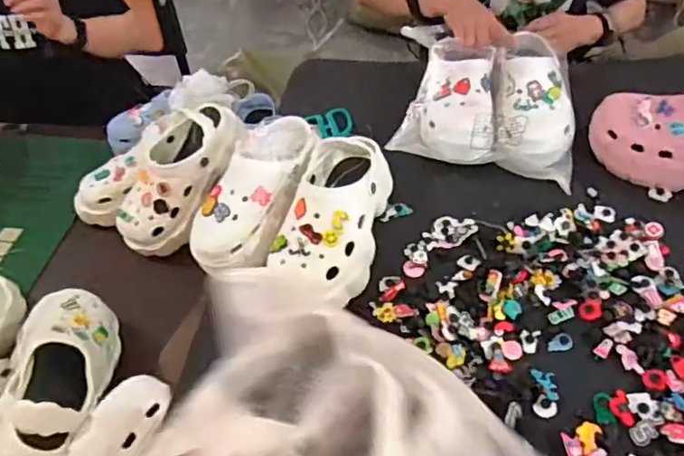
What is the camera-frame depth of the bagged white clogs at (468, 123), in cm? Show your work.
Edges: (384, 146), (572, 145)
Actual span parallel to the image plane ≈ 28.4 cm
Span in pixels = √((572 - 384)² + (146 - 145)²) = 188 px
Focal length ≈ 580 px
Depth = focal length · actual span / span in pixels = 580 · 28.4 / 188 = 87.6 cm
